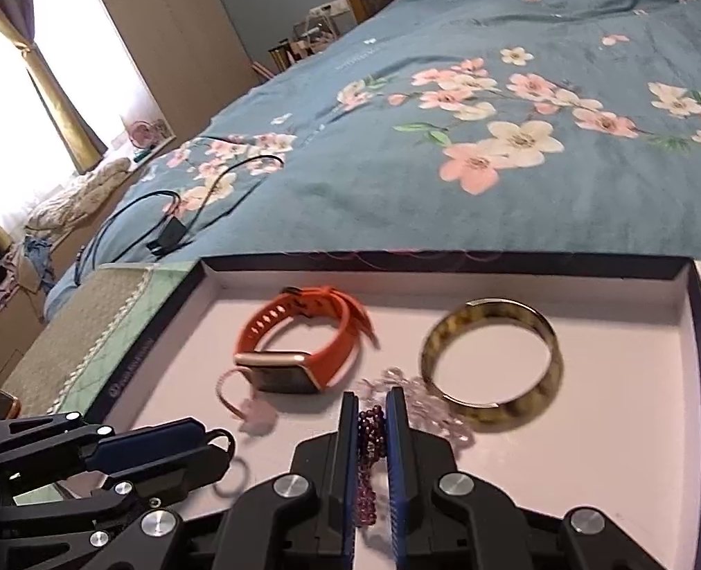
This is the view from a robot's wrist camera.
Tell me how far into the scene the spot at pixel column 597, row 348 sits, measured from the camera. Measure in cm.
16.2 centimeters
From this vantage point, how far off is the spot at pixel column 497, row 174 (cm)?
39.5 centimeters
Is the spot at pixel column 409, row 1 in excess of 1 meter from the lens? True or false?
True
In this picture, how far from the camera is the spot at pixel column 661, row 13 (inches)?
30.6 inches
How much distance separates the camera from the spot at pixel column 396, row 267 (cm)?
21.9 centimeters
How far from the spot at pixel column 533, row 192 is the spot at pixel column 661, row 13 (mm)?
1069 millimeters
